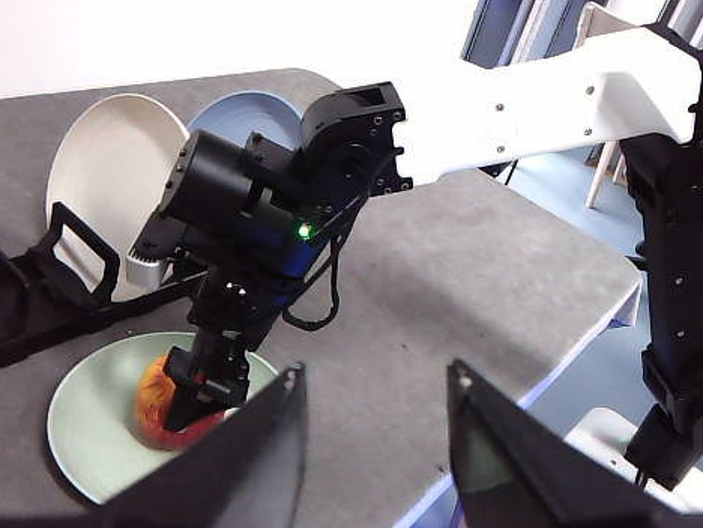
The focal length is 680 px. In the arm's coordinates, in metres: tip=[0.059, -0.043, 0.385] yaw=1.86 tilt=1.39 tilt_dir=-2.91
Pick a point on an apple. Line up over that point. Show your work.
Apple: pixel (153, 388)
Going straight down, the gripper lands: below the image
Gap right in the image ≈ -0.089 m
Gap up in the image ≈ 0.295 m
Image right, in the arm's axes = (cos(yaw), sin(yaw)) = (cos(1.86), sin(1.86)) = (-0.285, 0.958)
Image up, in the arm's axes = (-sin(yaw), cos(yaw)) = (-0.958, -0.285)
Move = gap right * image right + gap up * image up = -0.089 * (-0.285, 0.958) + 0.295 * (-0.958, -0.285) = (-0.257, -0.169) m
Target = tip + move = (0.059, -0.043) + (-0.257, -0.169) = (-0.198, -0.212) m
Distance to move = sqrt((-0.257)^2 + (-0.169)^2) = 0.308 m
Lined up before moving (within 0.02 m)? 0.308 >= 0.02, so no
